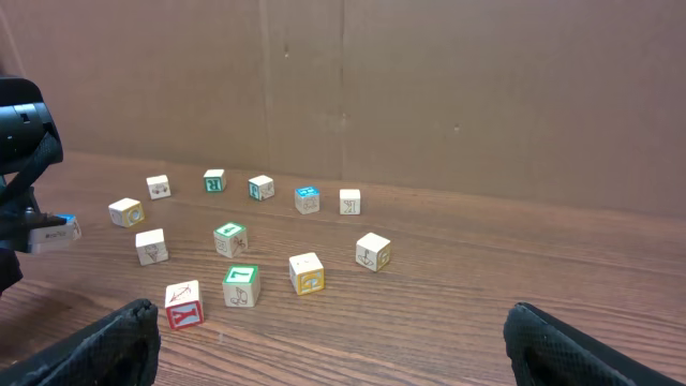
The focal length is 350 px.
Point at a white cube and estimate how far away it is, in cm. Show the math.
Location: (372, 253)
Edges: (357, 243), (389, 259)
Span in the image = √((389 − 357)² + (259 − 243)²) = 36 px
Actual span ≈ 4.4 cm
Depth = focal length × actual span / span in the image = 350 × 4.4 / 36 = 42.8 cm
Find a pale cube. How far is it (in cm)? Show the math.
Location: (241, 280)
Edges: (241, 265), (241, 306)
Span in the image = 306 − 265 = 41 px
Actual span ≈ 4.1 cm
Depth = focal length × actual span / span in the image = 350 × 4.1 / 41 = 35.0 cm
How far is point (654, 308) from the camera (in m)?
0.356
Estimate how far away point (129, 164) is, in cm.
72.6
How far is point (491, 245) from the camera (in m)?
0.459
